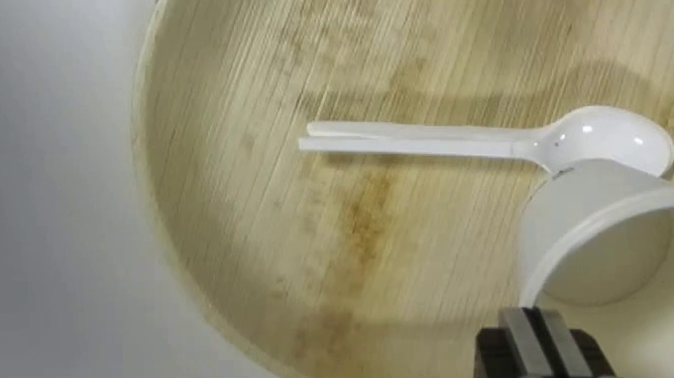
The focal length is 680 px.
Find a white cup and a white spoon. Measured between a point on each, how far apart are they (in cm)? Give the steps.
White cup: at (670, 266), depth ≈ 25.4 cm
White spoon: at (595, 133), depth ≈ 30.1 cm
Difference across the image ≈ 6.2 cm
Depth difference = 30.1 − 25.4 = 4.7 cm
Distance = √(difference across the image² + depth difference²) = √(6.2² + 4.7²) = 7.8 cm
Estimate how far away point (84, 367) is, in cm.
38.0
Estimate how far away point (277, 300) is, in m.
0.33
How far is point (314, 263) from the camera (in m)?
0.34
